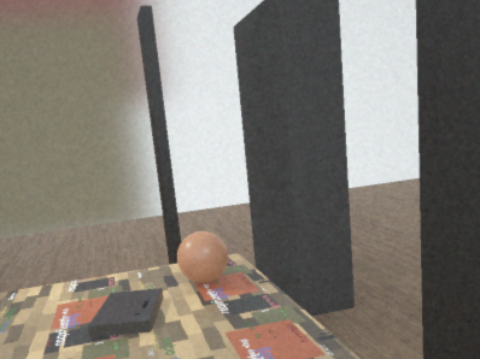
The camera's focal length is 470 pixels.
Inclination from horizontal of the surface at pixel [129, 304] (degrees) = 0 deg
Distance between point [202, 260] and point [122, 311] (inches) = 4.7 in
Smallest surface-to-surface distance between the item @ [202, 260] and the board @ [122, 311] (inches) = 1.5 in
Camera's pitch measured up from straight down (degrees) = 83 deg
